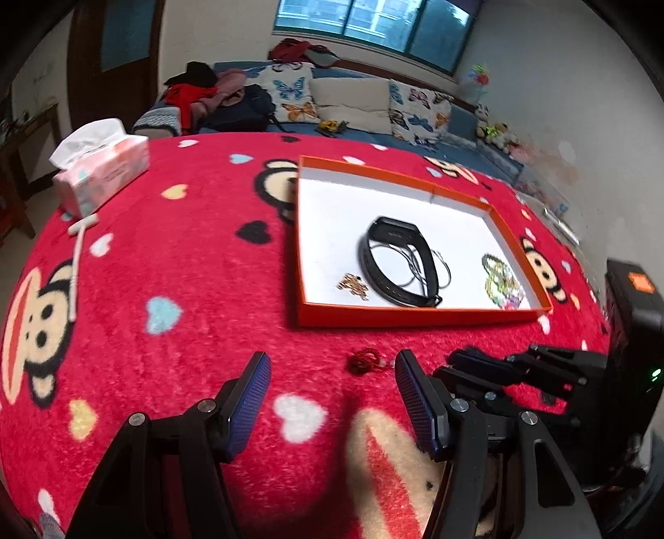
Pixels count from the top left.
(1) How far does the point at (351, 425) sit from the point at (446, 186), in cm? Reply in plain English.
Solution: The 3D distance between the point at (446, 186) and the point at (351, 425) comes to 39.5 cm.
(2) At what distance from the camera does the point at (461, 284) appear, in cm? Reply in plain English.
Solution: The point at (461, 284) appears at a camera distance of 23.9 cm.
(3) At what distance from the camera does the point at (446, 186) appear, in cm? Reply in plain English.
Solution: Relative to the camera, the point at (446, 186) sits at a depth of 37.9 cm.
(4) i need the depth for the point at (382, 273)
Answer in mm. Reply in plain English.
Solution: The point at (382, 273) lies at roughly 201 mm from the camera.
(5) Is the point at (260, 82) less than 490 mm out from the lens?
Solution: No
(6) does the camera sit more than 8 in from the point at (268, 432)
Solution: No
